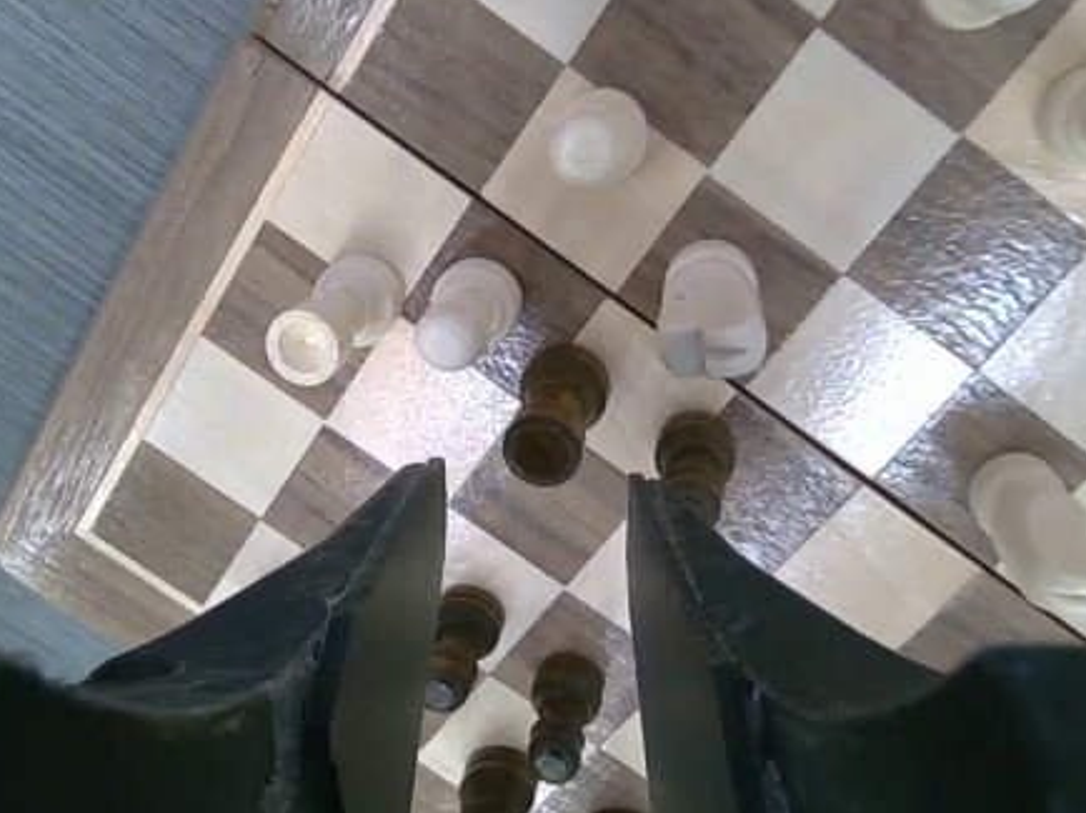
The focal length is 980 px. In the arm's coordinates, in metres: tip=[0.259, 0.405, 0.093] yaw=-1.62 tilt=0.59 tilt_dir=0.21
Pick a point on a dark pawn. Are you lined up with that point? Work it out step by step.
Dark pawn: pixel (471, 619)
Going straight down, the gripper lands at: (545, 464)
Offset right in the image: about -0.021 m
Offset up in the image: about -0.047 m
Image right, in the arm's axes = (cos(yaw), sin(yaw)) = (cos(-1.62), sin(-1.62)) = (-0.049, -0.999)
Image up, in the arm's axes = (-sin(yaw), cos(yaw)) = (0.999, -0.049)
Move = offset right * image right + offset up * image up = -0.021 * (-0.049, -0.999) + (-0.047) * (0.999, -0.049) = (-0.046, 0.023) m
Goal = tip + move = (0.259, 0.405) + (-0.046, 0.023) = (0.213, 0.428) m
Length of the move = sqrt((-0.046)^2 + 0.023^2) = 0.051 m
Lined up (within 0.02 m)? 0.051 >= 0.02, so no
